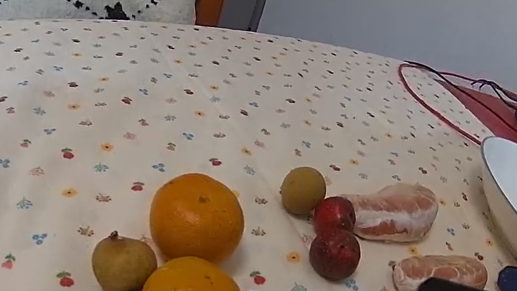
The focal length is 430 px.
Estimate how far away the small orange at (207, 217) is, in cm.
18.1
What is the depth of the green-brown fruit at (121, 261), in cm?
17.2
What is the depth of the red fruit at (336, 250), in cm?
21.1
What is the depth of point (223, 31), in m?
0.450
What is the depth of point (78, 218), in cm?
20.1
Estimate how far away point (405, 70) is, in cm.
53.4
